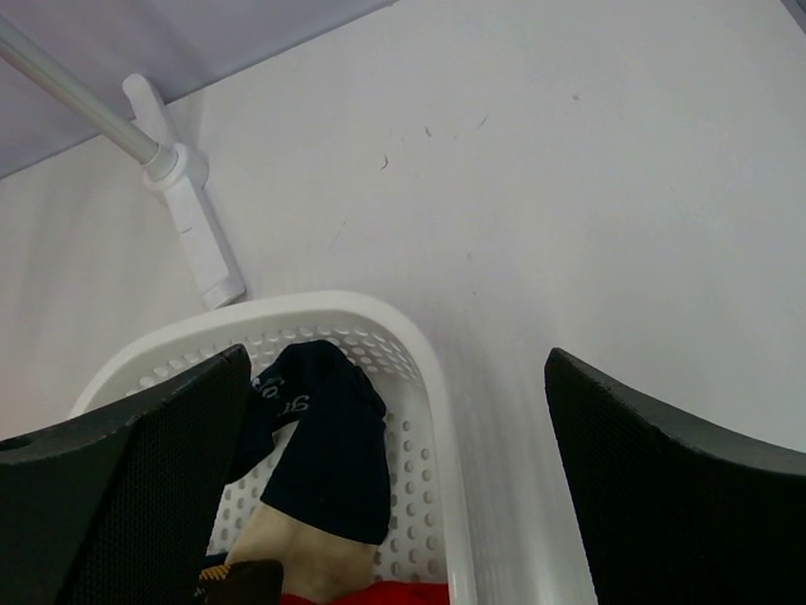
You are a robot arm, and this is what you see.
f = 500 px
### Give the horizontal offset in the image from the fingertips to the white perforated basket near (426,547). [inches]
My estimate is 0.6 inches to the right.

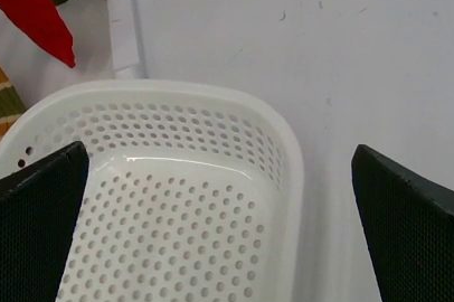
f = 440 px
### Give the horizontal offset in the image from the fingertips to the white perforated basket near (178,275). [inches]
My estimate is 1.3 inches to the left.

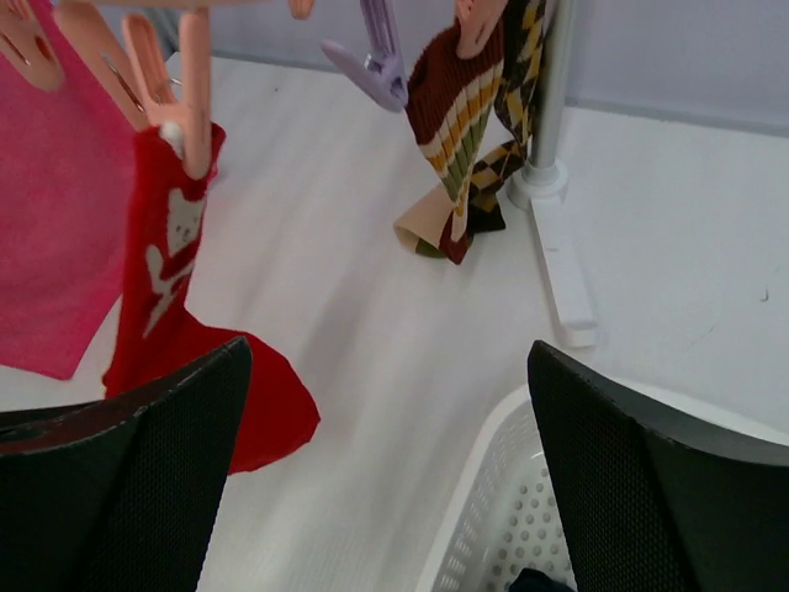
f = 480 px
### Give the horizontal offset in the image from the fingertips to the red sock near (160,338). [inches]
My estimate is 4.0 inches to the left.

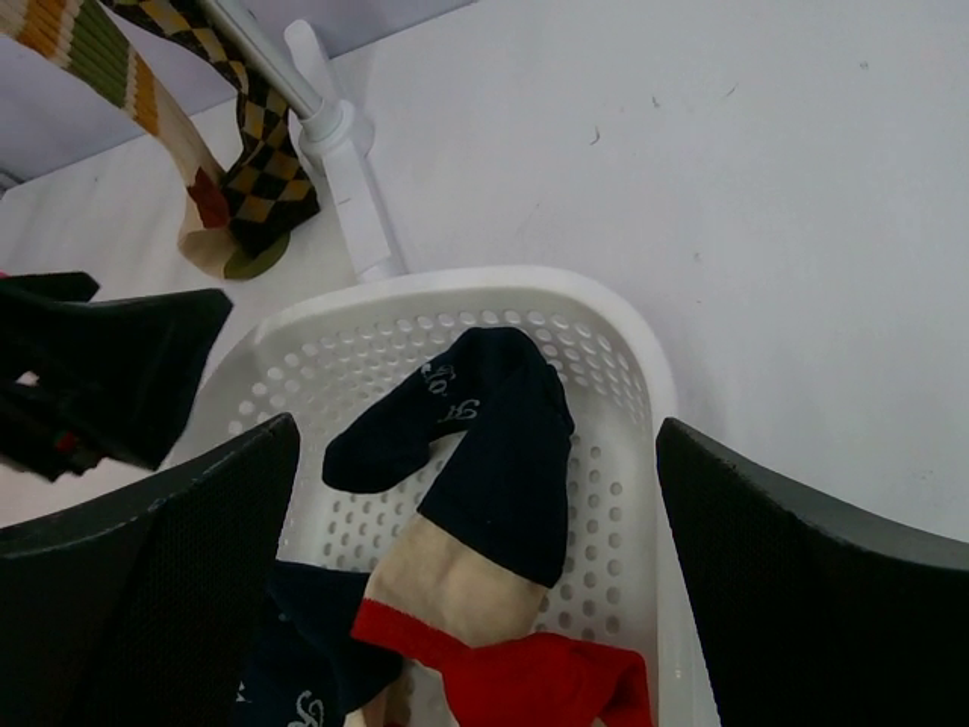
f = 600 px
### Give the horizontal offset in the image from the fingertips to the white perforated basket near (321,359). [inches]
My estimate is 3.3 inches to the left.

